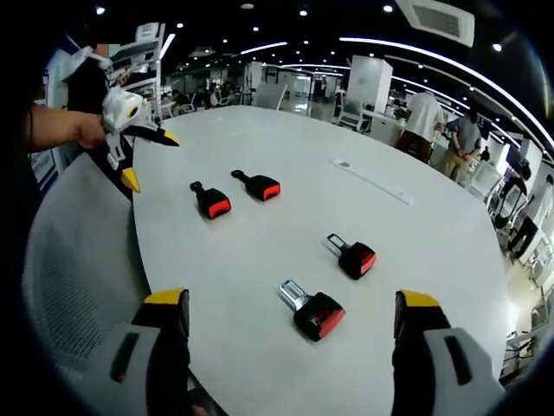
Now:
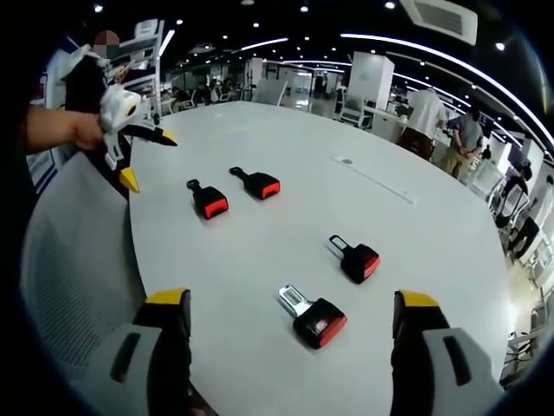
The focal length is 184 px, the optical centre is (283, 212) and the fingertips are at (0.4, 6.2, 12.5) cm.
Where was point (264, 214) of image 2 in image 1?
[265, 215]
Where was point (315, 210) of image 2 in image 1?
[314, 211]
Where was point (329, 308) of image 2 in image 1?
[327, 302]
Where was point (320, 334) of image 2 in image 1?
[319, 326]
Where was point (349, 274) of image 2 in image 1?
[346, 270]
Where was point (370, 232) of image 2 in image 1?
[367, 231]
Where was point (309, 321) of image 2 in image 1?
[309, 313]
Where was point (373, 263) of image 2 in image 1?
[369, 259]
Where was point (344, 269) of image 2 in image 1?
[342, 265]
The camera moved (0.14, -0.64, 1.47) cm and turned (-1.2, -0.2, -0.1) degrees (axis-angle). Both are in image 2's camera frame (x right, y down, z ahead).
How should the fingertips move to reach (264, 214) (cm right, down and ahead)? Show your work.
Match in image 1: (265, 215)
Lens distortion: small
With the camera's turn undone = (265, 215) rotated by (1.2, 0.2, 0.1) degrees = (266, 211)
Disparity in y = 211 - 214 = -3 px, too small to triangulate
Depth ≈ 33.3 cm
Right of the camera = (x - centre x) × depth / focal length = (264 - 283) × 33.3 / 184 = -3.4 cm
Down from the camera = (y - centre y) × depth / focal length = (214 - 212) × 33.3 / 184 = 0.4 cm
Offset = (right, down, depth) - fingertips = (-3.4, 0.4, 33.3) - (0.4, 6.2, 12.5) = (-3.8, -5.8, 20.8) cm
If I closed now, would that point be between the fingertips? no
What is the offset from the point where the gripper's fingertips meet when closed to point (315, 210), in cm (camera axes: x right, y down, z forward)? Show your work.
Match in image 1: (314, 211)
Lens distortion: small
With the camera's turn undone = (314, 211) rotated by (1.2, 0.2, 0.1) degrees = (315, 207)
Disparity in y = 207 - 210 = -3 px, too small to triangulate
Depth ≈ 35.3 cm
Right of the camera = (x - centre x) × depth / focal length = (315 - 283) × 35.3 / 184 = 6.1 cm
Down from the camera = (y - centre y) × depth / focal length = (210 - 212) × 35.3 / 184 = -0.4 cm
Offset = (right, down, depth) - fingertips = (6.1, -0.4, 35.3) - (0.4, 6.2, 12.5) = (5.7, -6.6, 22.8) cm
If I closed now, would that point be between the fingertips? no
